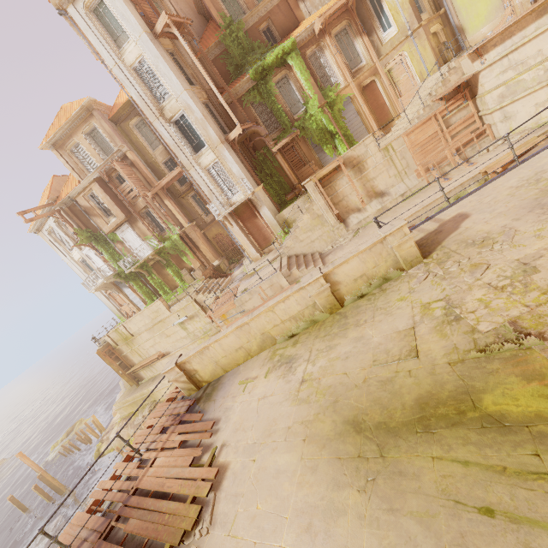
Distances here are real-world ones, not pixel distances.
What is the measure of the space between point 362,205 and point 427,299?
1348cm

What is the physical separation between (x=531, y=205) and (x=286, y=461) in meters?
7.44

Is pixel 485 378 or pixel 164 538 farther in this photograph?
pixel 164 538

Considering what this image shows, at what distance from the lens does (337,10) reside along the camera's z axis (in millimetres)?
18734

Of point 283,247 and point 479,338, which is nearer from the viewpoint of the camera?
point 479,338

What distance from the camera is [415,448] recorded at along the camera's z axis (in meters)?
3.56

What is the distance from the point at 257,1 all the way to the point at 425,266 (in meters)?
25.3

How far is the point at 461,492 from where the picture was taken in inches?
116

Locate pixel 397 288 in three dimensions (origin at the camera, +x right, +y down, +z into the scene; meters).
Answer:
(3.00, 0.36, 6.65)

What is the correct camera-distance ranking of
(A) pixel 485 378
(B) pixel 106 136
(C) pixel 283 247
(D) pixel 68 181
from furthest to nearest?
1. (D) pixel 68 181
2. (B) pixel 106 136
3. (C) pixel 283 247
4. (A) pixel 485 378

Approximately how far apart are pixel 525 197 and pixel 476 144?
41.8 feet

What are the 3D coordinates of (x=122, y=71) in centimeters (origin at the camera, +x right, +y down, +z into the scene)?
(-1004, -1337, 1809)

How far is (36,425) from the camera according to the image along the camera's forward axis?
202 feet

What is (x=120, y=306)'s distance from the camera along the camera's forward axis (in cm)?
3061

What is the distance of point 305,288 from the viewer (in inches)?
292

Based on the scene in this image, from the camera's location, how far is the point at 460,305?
16.5ft

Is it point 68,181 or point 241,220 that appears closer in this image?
point 241,220

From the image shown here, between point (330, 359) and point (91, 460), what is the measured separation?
115ft

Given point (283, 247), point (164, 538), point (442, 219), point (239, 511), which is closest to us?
point (239, 511)

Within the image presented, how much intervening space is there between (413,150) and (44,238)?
113 feet

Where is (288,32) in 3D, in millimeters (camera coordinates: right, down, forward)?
(1161, -18680, 21234)

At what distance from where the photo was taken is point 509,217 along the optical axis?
6.28m

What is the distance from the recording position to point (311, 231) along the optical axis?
1861cm
